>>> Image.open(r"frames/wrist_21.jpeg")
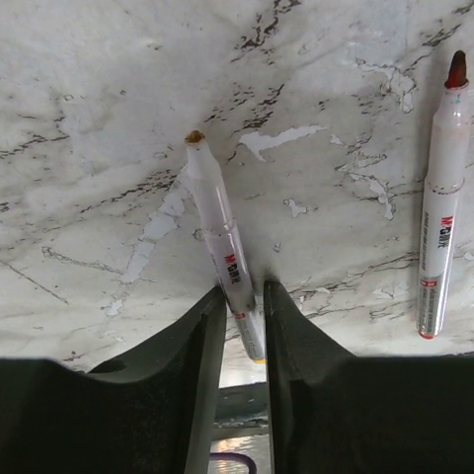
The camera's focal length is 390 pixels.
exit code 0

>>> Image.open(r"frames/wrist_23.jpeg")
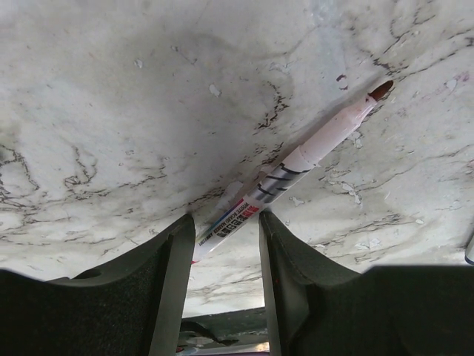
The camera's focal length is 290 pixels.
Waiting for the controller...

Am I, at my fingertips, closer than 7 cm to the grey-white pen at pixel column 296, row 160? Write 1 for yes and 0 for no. 1
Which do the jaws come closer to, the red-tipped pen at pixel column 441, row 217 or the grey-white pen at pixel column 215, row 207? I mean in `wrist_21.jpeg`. grey-white pen
